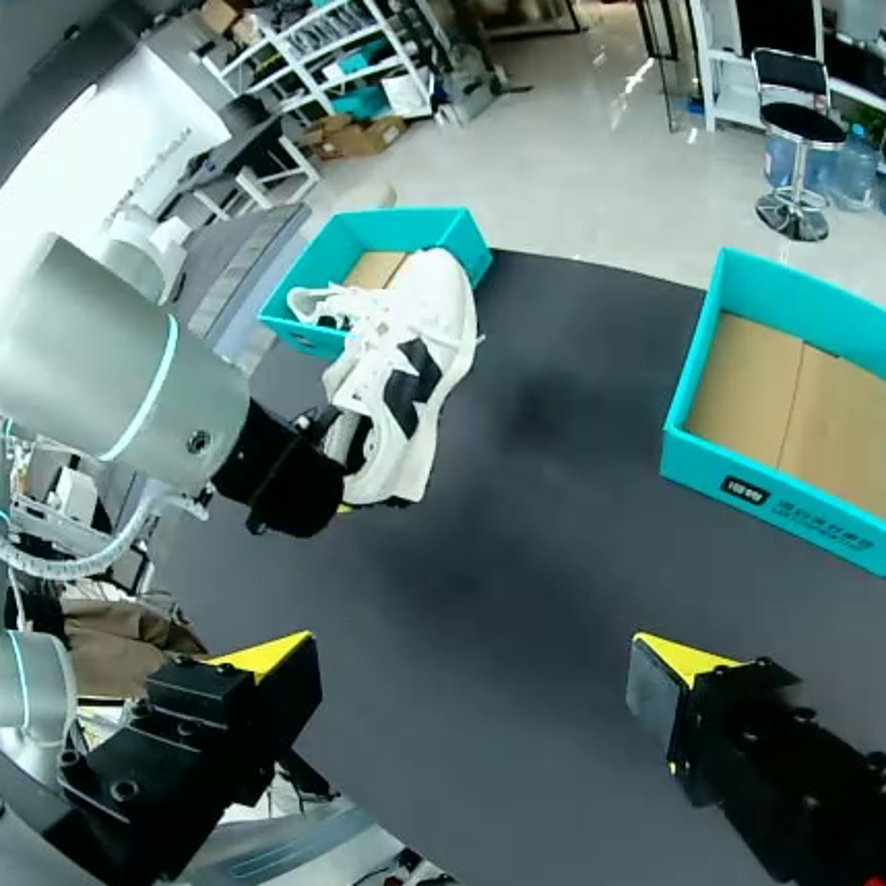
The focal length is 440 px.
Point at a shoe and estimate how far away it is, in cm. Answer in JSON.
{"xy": [409, 347], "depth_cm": 40.9}
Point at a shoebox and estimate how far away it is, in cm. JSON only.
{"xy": [812, 418], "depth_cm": 46.8}
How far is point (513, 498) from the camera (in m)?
0.600
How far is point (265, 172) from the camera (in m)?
3.036
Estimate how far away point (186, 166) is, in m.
2.716
